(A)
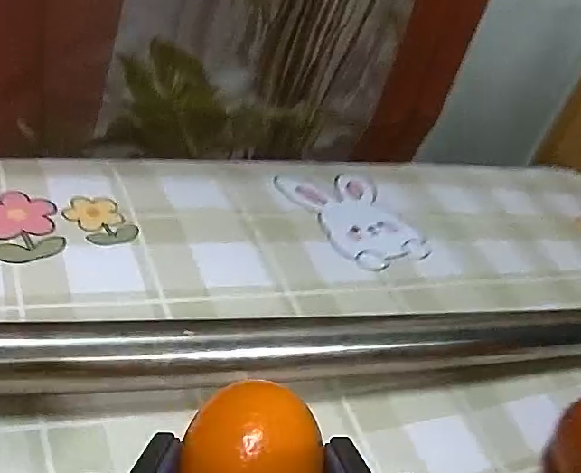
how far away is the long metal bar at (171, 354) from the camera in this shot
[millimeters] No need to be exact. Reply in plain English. 253 mm or so.
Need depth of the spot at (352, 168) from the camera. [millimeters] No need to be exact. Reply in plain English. Somewhere near 476 mm.
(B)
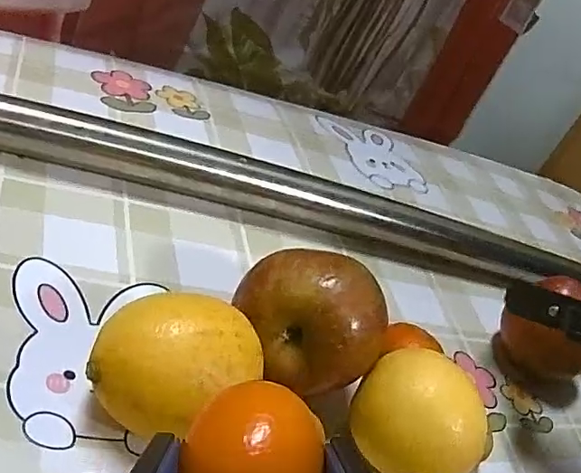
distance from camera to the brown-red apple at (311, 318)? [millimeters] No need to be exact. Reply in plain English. It's roughly 262 mm from the lens.
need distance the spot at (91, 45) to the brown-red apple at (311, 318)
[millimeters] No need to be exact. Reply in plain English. Estimated: 494 mm.
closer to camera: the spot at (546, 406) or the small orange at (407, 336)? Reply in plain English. It looks like the small orange at (407, 336) is nearer.
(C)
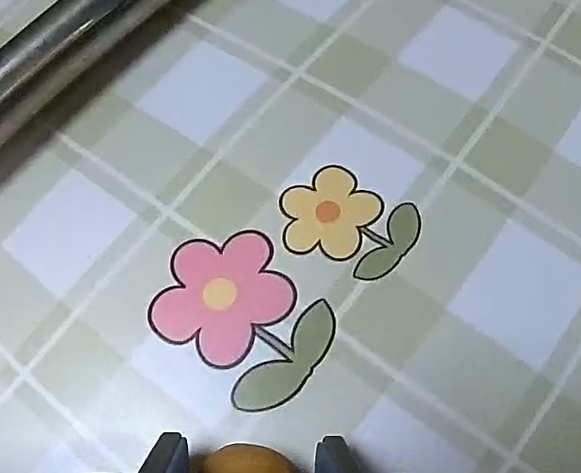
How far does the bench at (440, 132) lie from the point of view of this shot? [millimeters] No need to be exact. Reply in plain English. Depth: 212 mm.
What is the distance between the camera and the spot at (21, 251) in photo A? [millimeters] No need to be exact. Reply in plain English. Looks like 299 mm.
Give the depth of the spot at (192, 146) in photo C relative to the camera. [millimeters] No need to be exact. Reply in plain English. Its depth is about 216 mm.
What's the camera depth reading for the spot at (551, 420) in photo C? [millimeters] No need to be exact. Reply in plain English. About 168 mm.
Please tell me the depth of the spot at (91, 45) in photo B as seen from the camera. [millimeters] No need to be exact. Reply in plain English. I'd say 648 mm.
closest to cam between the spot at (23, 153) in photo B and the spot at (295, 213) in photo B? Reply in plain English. Going with the spot at (23, 153) in photo B.
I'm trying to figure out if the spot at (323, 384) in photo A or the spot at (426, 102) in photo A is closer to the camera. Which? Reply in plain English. That would be the spot at (323, 384) in photo A.
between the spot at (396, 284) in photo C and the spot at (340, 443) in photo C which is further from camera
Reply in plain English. Probably the spot at (396, 284) in photo C.
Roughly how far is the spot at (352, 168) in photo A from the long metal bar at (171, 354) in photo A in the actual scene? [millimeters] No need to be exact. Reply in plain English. I get 258 mm.
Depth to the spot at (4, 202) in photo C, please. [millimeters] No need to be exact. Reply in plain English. Somewhere near 213 mm.
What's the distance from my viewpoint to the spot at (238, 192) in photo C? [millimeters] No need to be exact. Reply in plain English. About 207 mm.
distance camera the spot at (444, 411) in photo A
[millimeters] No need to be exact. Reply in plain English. About 310 mm.
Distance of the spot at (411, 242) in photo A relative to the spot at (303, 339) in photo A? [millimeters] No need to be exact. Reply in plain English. Around 156 mm, point to point.
